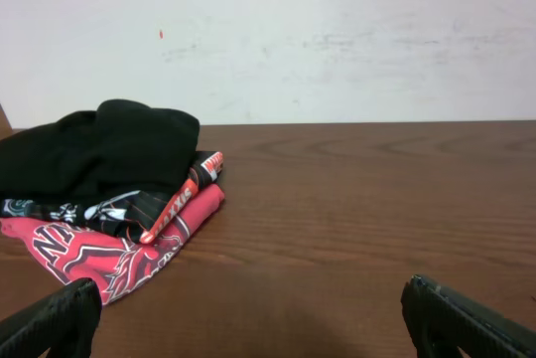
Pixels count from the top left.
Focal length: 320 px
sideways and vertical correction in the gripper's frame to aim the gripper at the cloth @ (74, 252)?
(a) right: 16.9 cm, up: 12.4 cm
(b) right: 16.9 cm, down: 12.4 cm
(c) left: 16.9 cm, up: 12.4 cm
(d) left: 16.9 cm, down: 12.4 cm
d
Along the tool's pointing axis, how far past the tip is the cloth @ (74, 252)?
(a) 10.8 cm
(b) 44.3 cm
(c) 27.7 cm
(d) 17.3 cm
d
